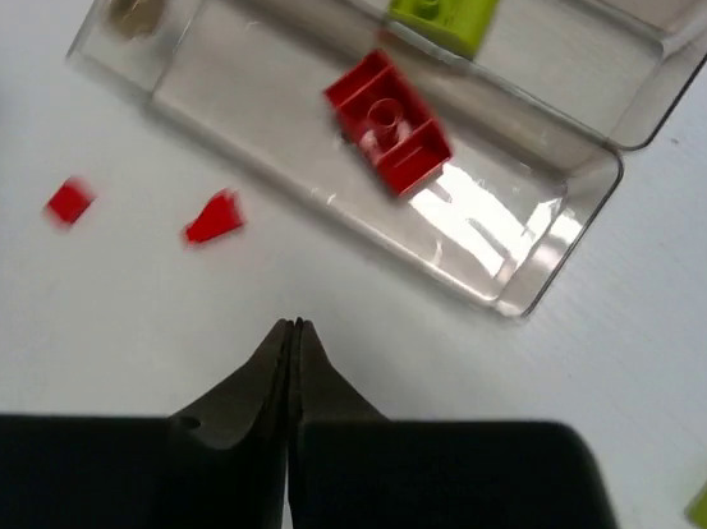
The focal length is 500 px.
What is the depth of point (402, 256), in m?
0.264
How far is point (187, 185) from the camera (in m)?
0.283
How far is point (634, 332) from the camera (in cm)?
24.6
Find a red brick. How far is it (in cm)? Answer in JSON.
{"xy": [390, 123], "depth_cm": 22.3}
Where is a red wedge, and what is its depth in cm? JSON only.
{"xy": [214, 219], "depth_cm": 26.6}
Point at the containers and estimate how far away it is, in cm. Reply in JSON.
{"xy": [225, 90], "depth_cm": 27.7}
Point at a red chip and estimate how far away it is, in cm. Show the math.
Position in the image: (69, 201)
Opposite edges: (55, 219), (85, 184)
Size in the image = sqrt((85 - 55)^2 + (219 - 184)^2) = 46 px
Actual size ≈ 2.8 cm
Distance from the camera = focal length * actual size / size in the image = 500 * 2.8 / 46 = 30.4 cm
